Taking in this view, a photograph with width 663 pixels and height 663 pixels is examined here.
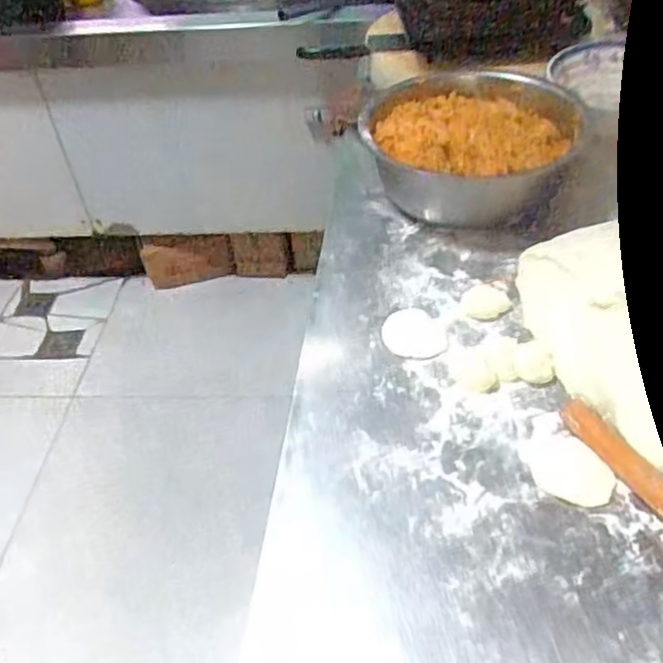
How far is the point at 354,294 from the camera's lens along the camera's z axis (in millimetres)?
834

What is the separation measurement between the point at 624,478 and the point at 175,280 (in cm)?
176.6

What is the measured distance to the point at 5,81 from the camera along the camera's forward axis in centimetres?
173.4

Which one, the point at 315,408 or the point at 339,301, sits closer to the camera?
the point at 315,408

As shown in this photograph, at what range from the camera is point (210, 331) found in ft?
6.896

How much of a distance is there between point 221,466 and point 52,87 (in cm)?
106.0

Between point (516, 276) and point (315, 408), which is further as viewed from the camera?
point (516, 276)

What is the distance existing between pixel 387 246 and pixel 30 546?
1252mm

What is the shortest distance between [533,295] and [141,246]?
1559mm

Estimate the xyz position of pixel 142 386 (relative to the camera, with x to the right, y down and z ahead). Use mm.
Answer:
(-534, 154, 1941)

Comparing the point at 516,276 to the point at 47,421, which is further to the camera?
the point at 47,421

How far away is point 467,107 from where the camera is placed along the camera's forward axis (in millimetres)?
954

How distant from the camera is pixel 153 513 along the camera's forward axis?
172.3cm

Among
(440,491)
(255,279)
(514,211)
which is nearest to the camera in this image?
(440,491)

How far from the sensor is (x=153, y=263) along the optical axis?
2131mm

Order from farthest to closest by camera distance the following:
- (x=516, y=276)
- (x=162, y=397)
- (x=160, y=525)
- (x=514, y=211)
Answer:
(x=162, y=397) → (x=160, y=525) → (x=514, y=211) → (x=516, y=276)

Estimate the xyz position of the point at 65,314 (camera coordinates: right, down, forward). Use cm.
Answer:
(-82.0, -5.2, 212.1)

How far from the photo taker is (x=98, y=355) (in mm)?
2017

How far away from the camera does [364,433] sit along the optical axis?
0.671 meters

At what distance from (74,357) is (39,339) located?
127 millimetres

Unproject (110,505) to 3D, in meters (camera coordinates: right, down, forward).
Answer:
(-0.553, 0.436, 1.721)

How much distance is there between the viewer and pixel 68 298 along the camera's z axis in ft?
7.066

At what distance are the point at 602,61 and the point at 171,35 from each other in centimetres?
98.4
